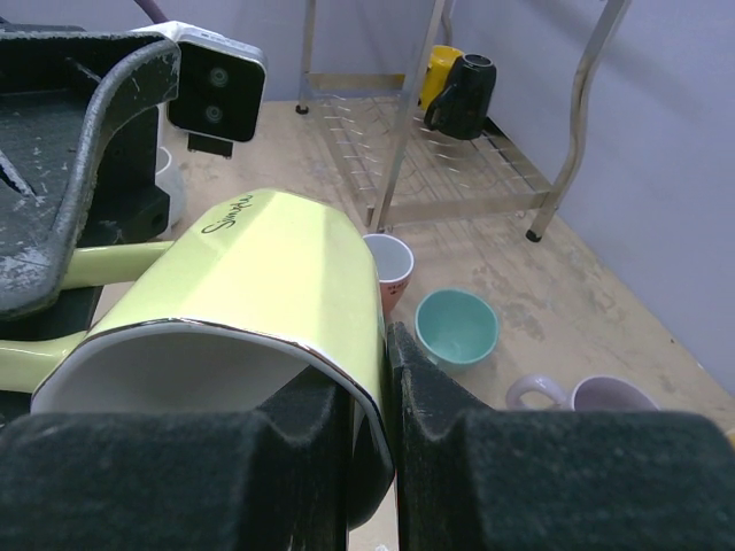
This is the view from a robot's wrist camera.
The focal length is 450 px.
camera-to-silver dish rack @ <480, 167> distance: 77.5 cm
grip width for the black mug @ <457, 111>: 7.7 cm
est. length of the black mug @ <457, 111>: 12.4 cm
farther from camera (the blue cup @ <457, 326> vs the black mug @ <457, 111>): the black mug
